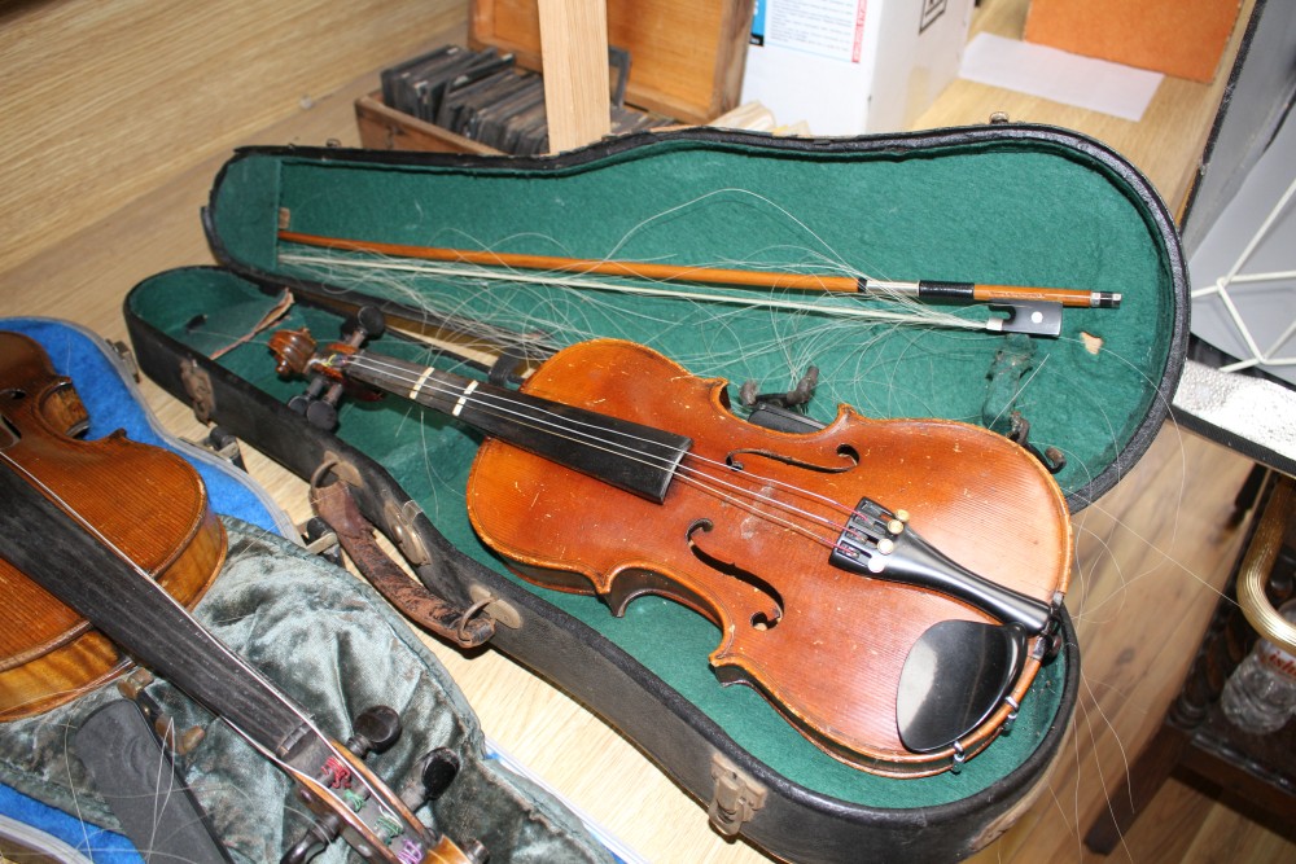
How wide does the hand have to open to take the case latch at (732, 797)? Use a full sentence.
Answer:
The case latch at (732, 797) is approximately 1.4 in in width.
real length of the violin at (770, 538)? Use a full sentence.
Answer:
The longest measurement of the violin at (770, 538) is around 22.1 in.
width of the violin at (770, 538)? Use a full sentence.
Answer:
The violin at (770, 538) has a width of 7.7 in.
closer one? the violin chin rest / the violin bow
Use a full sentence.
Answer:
Of the two, the violin chin rest and the violin bow, the one nearest the camera is the violin chin rest.
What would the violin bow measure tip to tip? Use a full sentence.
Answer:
Physically, the violin bow is about 25.1 in in length.
